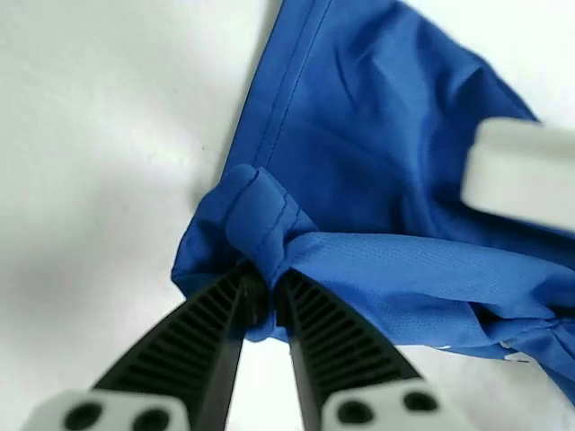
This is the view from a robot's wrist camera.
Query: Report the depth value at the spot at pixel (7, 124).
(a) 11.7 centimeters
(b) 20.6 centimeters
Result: b
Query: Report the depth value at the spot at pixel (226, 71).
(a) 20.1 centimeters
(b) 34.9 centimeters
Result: a
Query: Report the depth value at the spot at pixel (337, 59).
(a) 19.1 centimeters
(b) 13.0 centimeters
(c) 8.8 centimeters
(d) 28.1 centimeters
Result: a
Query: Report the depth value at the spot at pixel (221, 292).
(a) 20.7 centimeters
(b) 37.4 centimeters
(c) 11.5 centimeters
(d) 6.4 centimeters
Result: c
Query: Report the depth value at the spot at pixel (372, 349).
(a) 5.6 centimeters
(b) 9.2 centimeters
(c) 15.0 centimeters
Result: b
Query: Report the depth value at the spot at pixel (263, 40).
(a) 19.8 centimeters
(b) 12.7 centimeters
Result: a
